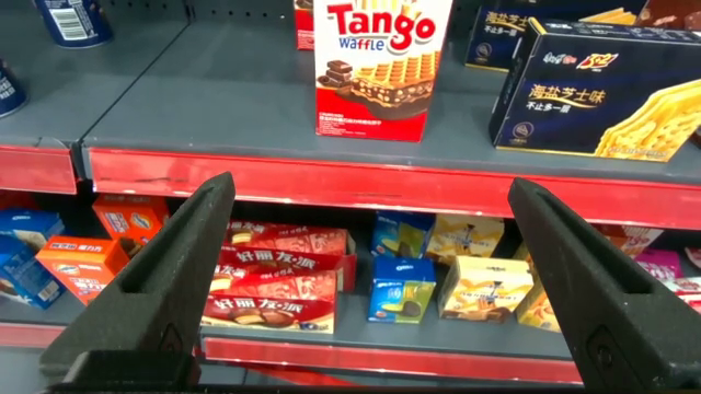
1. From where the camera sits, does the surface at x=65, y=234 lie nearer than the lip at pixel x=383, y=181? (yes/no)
no
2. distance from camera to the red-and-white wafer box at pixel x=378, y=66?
~0.258 meters
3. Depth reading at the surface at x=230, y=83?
~0.362 meters
